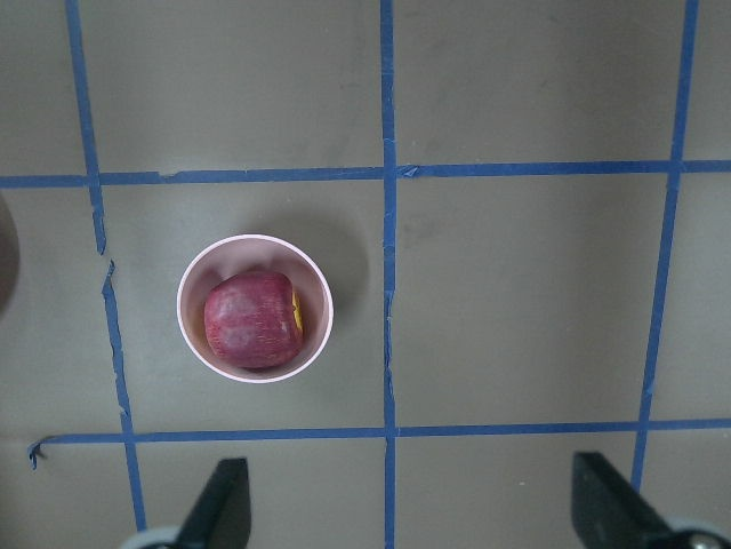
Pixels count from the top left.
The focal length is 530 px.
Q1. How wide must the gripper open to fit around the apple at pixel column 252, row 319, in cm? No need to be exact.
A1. A grasp on the apple at pixel column 252, row 319 requires a jaw opening of about 7 cm.

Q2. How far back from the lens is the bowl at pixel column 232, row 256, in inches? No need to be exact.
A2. The z-distance from the camera to the bowl at pixel column 232, row 256 is 17 in.

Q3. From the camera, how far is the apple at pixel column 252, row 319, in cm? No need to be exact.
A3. In this image, the depth of the apple at pixel column 252, row 319 is roughly 39 cm.

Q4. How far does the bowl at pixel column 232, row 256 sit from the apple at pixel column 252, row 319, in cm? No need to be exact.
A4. The bowl at pixel column 232, row 256 lies at a distance from the apple at pixel column 252, row 319 of about 7 cm.

